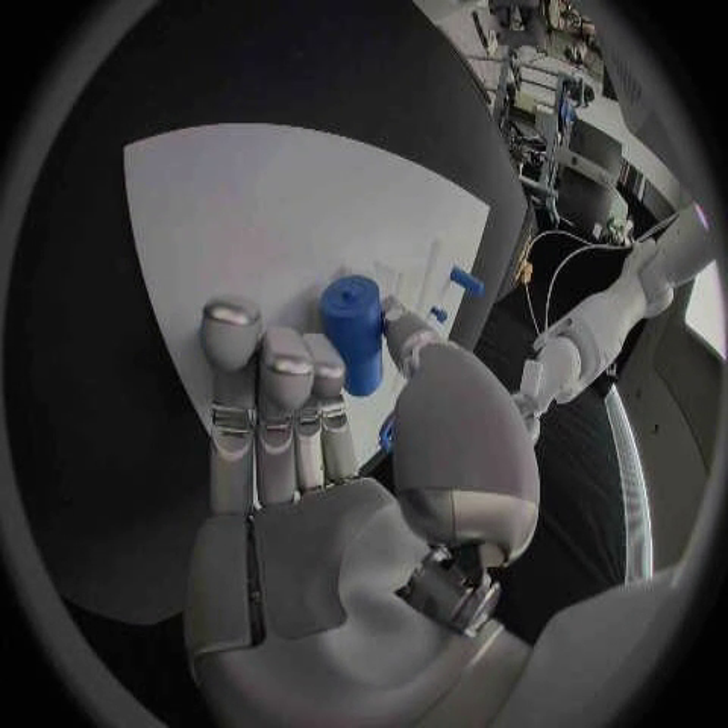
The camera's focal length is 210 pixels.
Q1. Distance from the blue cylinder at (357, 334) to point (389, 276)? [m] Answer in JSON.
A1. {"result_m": 0.076}

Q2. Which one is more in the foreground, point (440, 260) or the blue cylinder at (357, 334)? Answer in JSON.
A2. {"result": "blue cylinder at (357, 334)"}

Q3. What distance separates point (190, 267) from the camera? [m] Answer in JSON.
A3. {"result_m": 0.072}

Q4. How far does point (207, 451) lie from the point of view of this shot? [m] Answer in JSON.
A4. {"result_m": 0.134}

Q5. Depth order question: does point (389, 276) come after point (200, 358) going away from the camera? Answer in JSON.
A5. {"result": true}

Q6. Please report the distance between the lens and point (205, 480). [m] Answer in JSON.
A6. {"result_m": 0.140}

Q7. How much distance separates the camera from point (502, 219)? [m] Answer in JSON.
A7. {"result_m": 0.325}

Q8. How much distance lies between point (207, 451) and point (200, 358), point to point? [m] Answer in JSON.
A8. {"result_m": 0.077}

